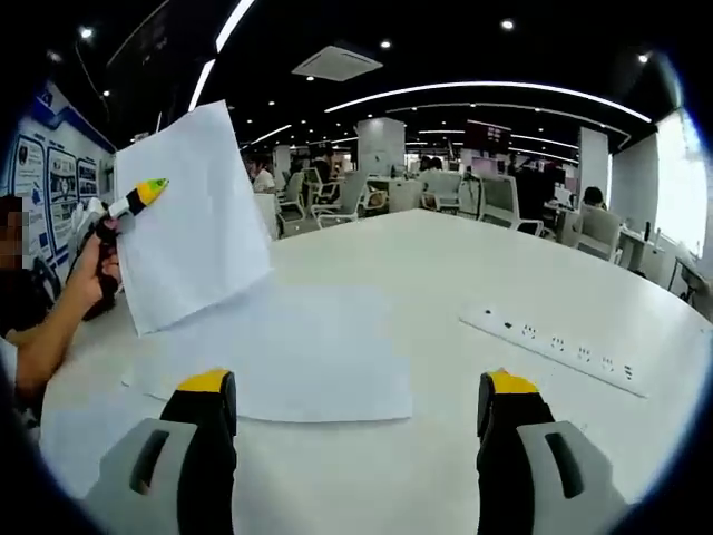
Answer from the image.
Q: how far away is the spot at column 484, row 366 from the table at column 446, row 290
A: about 0.15 m
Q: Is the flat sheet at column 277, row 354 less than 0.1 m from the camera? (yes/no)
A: no
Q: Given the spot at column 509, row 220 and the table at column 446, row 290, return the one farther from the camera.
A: the spot at column 509, row 220
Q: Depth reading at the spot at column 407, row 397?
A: about 0.16 m
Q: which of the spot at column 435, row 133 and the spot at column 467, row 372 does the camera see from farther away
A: the spot at column 435, row 133
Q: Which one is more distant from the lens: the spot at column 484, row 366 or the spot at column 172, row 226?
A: the spot at column 172, row 226
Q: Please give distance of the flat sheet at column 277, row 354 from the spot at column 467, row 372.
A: about 0.18 m
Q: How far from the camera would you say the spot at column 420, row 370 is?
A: about 0.19 m
